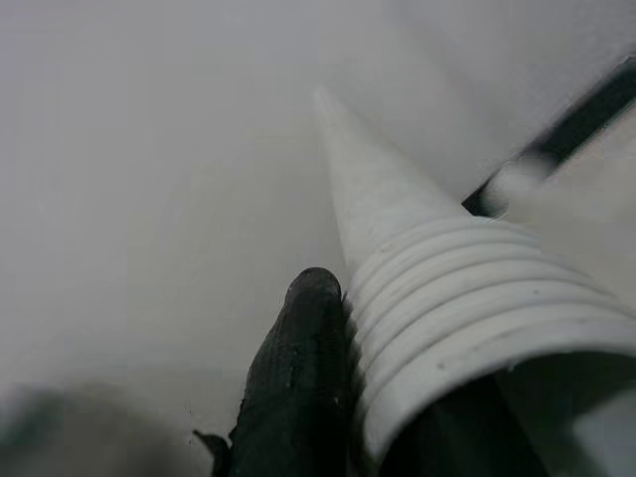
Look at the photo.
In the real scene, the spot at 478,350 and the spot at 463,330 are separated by 4 mm, point to point.
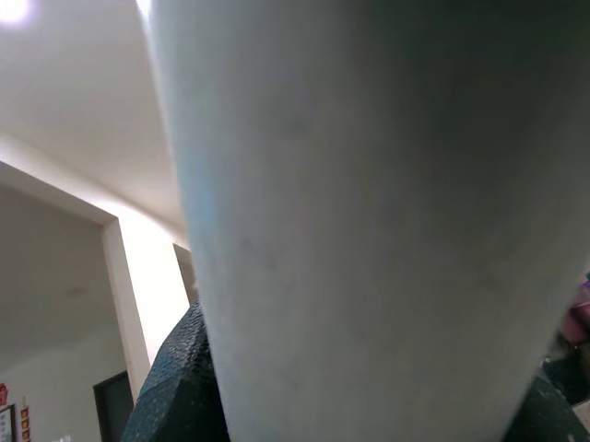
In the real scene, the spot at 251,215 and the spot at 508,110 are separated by 54 mm, point to point.
